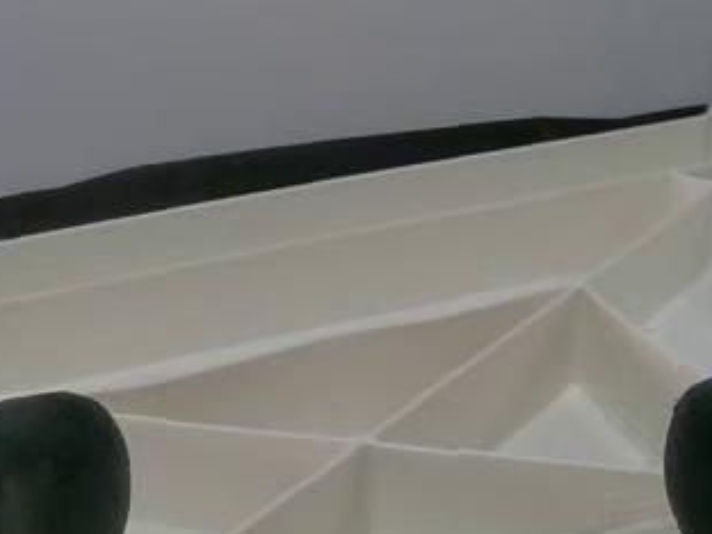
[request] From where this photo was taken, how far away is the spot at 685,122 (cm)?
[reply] 39.2
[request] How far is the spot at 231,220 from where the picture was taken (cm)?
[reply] 34.7
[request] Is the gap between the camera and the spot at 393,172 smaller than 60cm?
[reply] yep
